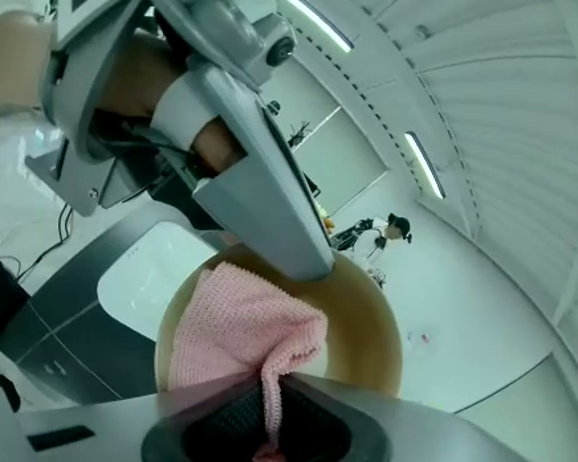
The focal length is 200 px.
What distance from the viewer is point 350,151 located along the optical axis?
13.424ft

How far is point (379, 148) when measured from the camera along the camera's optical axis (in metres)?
3.937

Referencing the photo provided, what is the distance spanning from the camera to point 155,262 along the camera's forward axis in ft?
1.671

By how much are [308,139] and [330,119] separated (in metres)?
0.593

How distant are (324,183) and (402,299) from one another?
2827 mm

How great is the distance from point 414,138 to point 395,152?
1.718 meters

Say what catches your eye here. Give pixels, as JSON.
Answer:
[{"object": "pink cloth", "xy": [243, 330]}]

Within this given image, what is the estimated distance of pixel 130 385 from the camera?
23.0cm

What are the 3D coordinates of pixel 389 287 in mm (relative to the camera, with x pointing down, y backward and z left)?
(1019, -3511, -1922)

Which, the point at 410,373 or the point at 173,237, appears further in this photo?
the point at 410,373

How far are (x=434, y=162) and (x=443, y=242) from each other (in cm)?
146.4

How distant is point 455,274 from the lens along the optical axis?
2794mm

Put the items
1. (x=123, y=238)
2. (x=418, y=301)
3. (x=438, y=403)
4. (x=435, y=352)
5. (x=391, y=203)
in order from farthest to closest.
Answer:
(x=391, y=203) > (x=418, y=301) > (x=435, y=352) > (x=438, y=403) > (x=123, y=238)

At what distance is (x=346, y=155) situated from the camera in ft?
13.558

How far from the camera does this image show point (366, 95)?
3.315 meters

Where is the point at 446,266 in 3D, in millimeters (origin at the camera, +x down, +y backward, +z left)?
(504, -2997, -2741)

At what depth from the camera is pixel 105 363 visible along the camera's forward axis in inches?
8.97

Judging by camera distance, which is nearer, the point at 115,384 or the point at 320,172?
the point at 115,384
